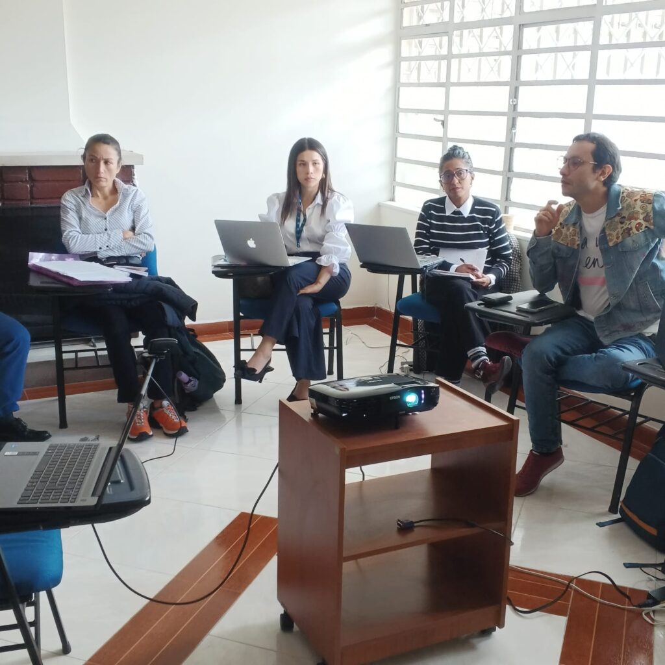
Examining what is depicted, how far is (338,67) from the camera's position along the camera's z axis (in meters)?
4.88

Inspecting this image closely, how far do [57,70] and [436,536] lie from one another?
3.32m

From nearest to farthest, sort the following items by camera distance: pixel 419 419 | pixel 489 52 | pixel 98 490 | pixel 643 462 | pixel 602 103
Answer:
pixel 98 490, pixel 419 419, pixel 643 462, pixel 602 103, pixel 489 52

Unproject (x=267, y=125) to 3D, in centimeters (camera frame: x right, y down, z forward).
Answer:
(-40, -127, 478)

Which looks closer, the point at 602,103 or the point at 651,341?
the point at 651,341

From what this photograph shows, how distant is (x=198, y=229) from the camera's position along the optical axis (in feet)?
15.6

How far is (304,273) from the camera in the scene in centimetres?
365

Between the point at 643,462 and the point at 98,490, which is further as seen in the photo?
the point at 643,462

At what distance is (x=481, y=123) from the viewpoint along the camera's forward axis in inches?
173

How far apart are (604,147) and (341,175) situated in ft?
7.83

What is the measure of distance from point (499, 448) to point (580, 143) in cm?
149

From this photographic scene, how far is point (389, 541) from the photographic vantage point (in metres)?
1.90

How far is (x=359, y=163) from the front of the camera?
5113mm

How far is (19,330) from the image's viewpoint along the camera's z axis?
3.14m

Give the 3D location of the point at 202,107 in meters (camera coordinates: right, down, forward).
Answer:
(-0.77, -1.33, 4.61)

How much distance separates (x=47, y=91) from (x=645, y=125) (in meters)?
2.94

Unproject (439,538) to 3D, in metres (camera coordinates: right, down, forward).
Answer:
(0.26, 0.51, 1.92)

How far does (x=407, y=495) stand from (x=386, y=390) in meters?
0.45

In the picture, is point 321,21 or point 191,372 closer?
point 191,372

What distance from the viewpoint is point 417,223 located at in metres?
4.09

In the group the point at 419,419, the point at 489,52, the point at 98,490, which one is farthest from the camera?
the point at 489,52

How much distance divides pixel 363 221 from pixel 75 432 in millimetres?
2541

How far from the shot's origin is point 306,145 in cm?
376
